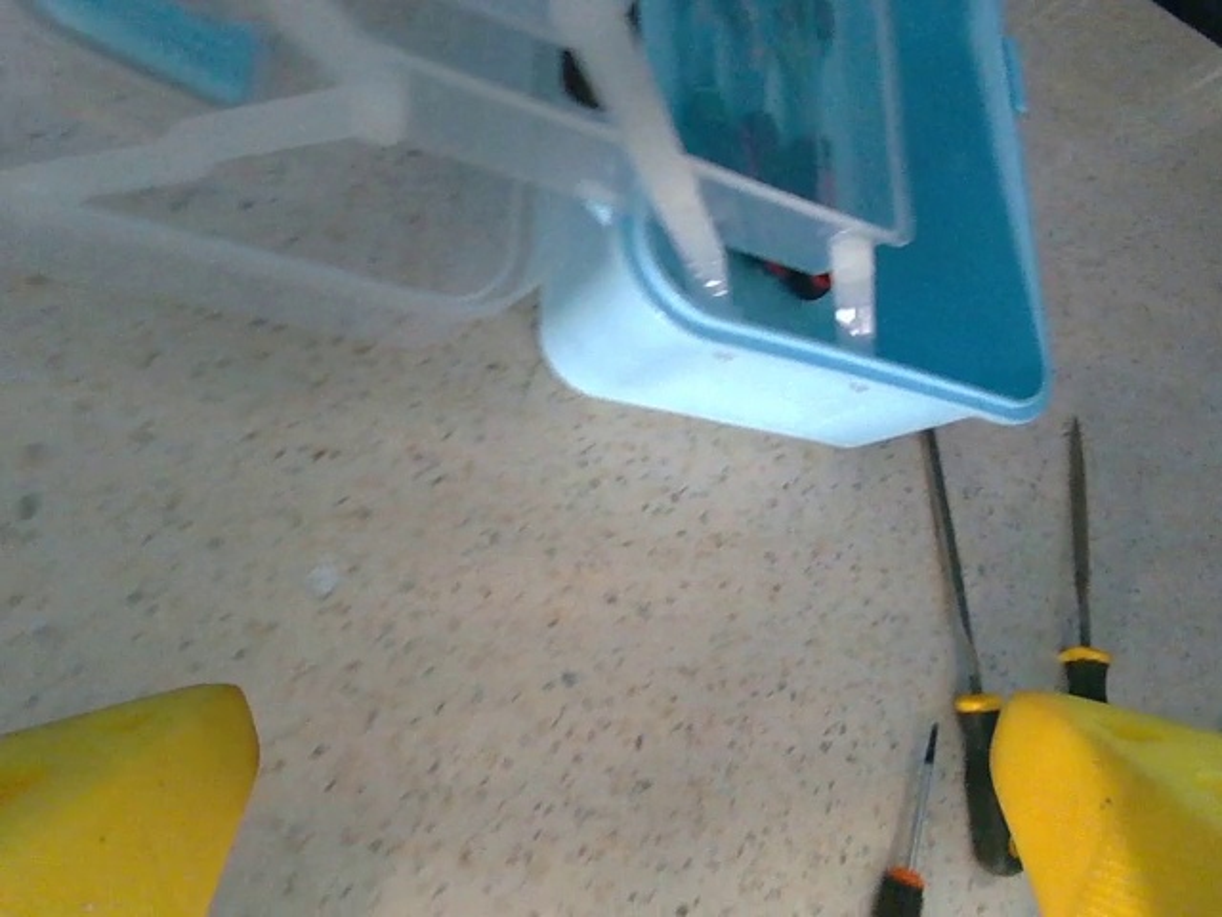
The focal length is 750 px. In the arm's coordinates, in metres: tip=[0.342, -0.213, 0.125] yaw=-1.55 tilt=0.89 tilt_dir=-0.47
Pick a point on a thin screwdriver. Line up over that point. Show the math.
Thin screwdriver: pixel (902, 889)
Spot straight below the gripper: (399, 702)
Gap right in the image ≈ 0.163 m
Gap up in the image ≈ -0.058 m
Image right, in the arm's axes = (cos(yaw), sin(yaw)) = (cos(-1.55), sin(-1.55)) = (0.021, -1.000)
Image up, in the arm's axes = (-sin(yaw), cos(yaw)) = (1.000, 0.021)
Move = gap right * image right + gap up * image up = 0.163 * (0.021, -1.000) + (-0.058) * (1.000, 0.021) = (-0.055, -0.164) m
New position = tip + move = (0.342, -0.213) + (-0.055, -0.164) = (0.287, -0.377) m
Distance to move = sqrt((-0.055)^2 + (-0.164)^2) = 0.173 m
Lined up before moving (within 0.02 m)? 0.173 >= 0.02, so no
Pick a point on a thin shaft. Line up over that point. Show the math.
Thin shaft: pixel (940, 501)
Spot straight below the gripper: (399, 702)
Gap right in the image ≈ 0.208 m
Gap up in the image ≈ 0.076 m
Image right, in the arm's axes = (cos(yaw), sin(yaw)) = (cos(-1.55), sin(-1.55)) = (0.021, -1.000)
Image up, in the arm's axes = (-sin(yaw), cos(yaw)) = (1.000, 0.021)
Move = gap right * image right + gap up * image up = 0.208 * (0.021, -1.000) + 0.076 * (1.000, 0.021) = (0.080, -0.206) m
New position = tip + move = (0.342, -0.213) + (0.080, -0.206) = (0.422, -0.419) m
Distance to move = sqrt(0.080^2 + (-0.206)^2) = 0.221 m
Lined up before moving (within 0.02 m)? 0.221 >= 0.02, so no
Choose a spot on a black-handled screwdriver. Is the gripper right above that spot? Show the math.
Black-handled screwdriver: pixel (1089, 663)
Spot straight below the gripper: (399, 702)
Gap right in the image ≈ 0.277 m
Gap up in the image ≈ 0.012 m
Image right, in the arm's axes = (cos(yaw), sin(yaw)) = (cos(-1.55), sin(-1.55)) = (0.021, -1.000)
Image up, in the arm's axes = (-sin(yaw), cos(yaw)) = (1.000, 0.021)
Move = gap right * image right + gap up * image up = 0.277 * (0.021, -1.000) + 0.012 * (1.000, 0.021) = (0.018, -0.277) m
New position = tip + move = (0.342, -0.213) + (0.018, -0.277) = (0.360, -0.490) m
Distance to move = sqrt(0.018^2 + (-0.277)^2) = 0.278 m
Lined up (within 0.02 m)? 0.278 >= 0.02, so no
